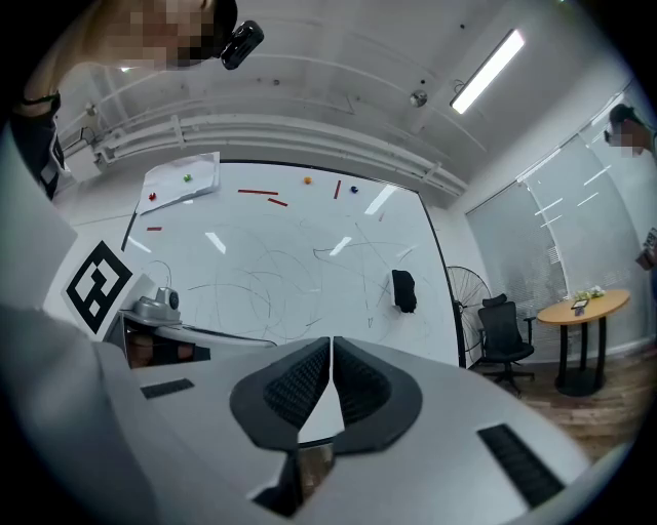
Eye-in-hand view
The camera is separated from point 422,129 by 174.6 centimeters.
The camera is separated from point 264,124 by 105.8 centimeters.
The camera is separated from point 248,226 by 40.2 centimeters.
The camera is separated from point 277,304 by 36.1 centimeters.
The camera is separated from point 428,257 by 57.2 centimeters.
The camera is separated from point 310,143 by 129.3 centimeters.
